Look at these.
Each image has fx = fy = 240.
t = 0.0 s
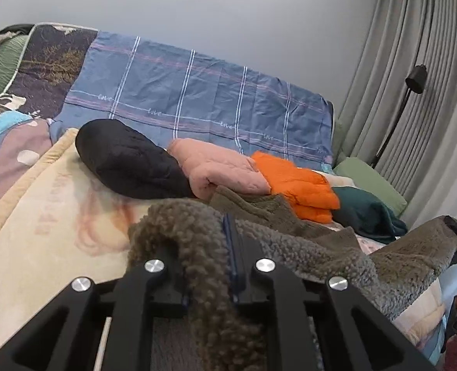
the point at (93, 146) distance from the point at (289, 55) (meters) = 1.37
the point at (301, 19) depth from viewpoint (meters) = 1.26
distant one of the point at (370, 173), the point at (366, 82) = point at (366, 82)
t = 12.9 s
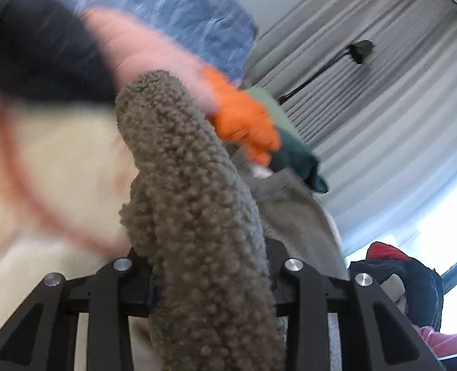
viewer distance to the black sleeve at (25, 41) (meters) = 0.12
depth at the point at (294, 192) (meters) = 0.46
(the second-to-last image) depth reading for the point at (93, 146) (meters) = 0.48
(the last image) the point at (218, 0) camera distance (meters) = 0.95
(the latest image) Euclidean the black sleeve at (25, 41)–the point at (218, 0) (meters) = 1.18
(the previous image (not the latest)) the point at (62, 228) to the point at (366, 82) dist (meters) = 1.97
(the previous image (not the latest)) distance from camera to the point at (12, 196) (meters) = 0.37
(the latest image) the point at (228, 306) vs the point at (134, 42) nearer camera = point at (228, 306)
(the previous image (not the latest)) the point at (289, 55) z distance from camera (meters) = 1.37
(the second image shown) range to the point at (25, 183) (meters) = 0.13
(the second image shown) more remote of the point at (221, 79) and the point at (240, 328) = point at (221, 79)
